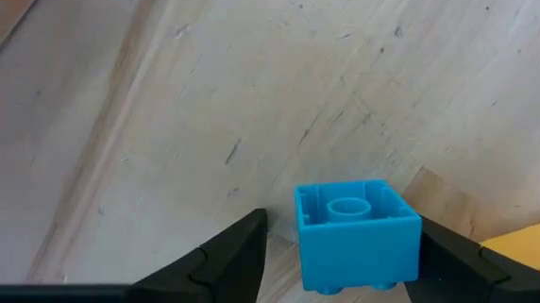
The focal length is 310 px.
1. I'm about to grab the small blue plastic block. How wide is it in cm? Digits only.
3.0
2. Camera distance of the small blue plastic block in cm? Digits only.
7.6
